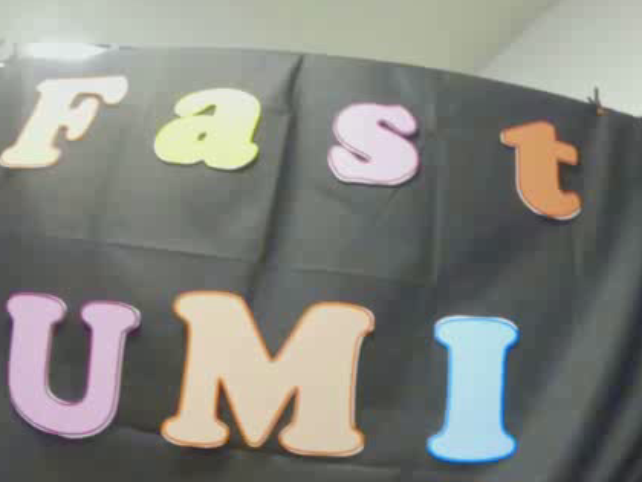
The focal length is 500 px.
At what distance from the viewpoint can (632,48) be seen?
1.254 meters

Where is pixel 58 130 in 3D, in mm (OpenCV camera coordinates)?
(-644, -340, 1112)

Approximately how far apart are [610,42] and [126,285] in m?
1.673

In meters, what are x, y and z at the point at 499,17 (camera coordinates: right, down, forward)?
(0.755, -1.144, 1.889)

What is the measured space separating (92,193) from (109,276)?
23.3cm

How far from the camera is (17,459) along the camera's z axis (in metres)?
0.778

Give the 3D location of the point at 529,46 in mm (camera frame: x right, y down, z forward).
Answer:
(900, -1017, 1931)

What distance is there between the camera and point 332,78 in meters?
1.187

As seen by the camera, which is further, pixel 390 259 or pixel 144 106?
pixel 144 106

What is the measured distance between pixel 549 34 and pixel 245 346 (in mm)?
1867

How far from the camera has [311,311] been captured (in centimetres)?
92.1

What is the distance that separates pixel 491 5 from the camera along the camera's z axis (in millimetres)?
1825

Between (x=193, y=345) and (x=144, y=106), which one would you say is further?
(x=144, y=106)

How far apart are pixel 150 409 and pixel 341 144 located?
738 mm

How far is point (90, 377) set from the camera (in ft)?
2.821

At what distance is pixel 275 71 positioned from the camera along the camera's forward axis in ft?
3.872

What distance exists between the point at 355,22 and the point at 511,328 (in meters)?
1.682

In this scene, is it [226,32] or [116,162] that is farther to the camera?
[226,32]

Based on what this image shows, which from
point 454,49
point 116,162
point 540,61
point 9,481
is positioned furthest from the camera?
point 454,49

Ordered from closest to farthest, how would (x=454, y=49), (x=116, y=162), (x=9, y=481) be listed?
(x=9, y=481) < (x=116, y=162) < (x=454, y=49)

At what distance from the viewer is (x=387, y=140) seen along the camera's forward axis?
1094 millimetres

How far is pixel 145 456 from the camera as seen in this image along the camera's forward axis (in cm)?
79.8

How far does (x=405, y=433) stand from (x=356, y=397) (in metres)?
0.119
